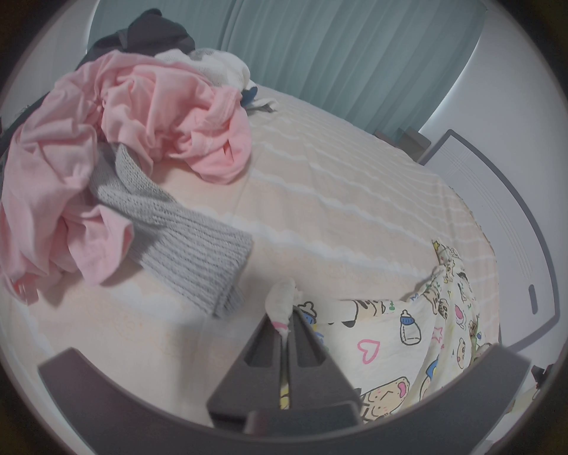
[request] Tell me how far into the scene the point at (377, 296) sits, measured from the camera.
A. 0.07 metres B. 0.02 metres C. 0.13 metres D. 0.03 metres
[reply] C
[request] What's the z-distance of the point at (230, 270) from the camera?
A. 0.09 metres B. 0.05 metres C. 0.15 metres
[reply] A
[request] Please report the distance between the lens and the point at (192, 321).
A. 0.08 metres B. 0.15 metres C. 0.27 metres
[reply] A
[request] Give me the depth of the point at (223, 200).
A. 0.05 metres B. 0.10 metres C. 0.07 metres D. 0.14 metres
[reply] D
